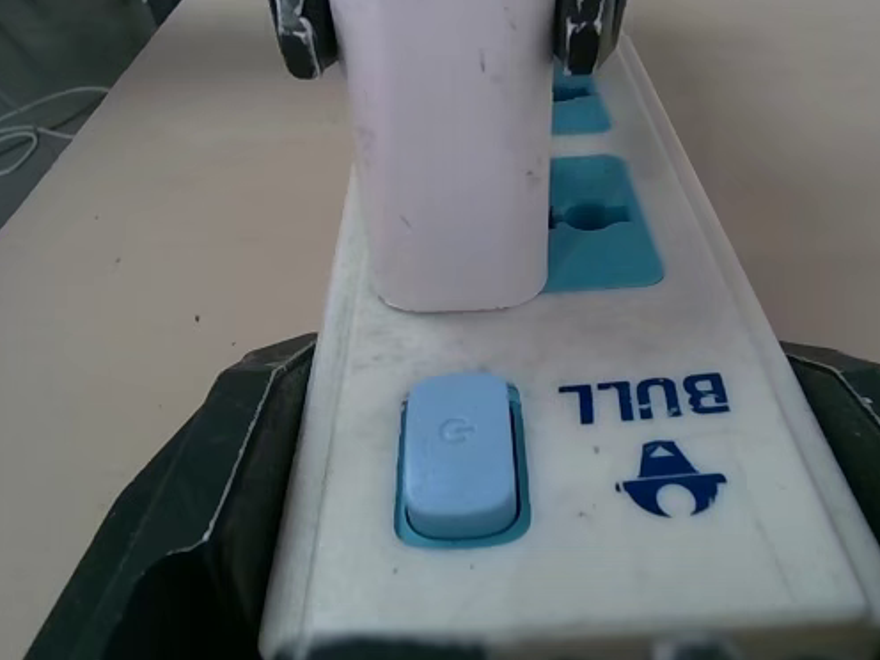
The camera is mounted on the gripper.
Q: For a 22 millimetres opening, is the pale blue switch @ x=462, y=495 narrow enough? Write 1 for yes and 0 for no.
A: 1
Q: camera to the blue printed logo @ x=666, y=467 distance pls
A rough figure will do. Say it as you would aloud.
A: Seventy millimetres.
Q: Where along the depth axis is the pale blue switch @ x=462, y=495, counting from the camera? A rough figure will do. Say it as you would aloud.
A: Sixty-six millimetres.
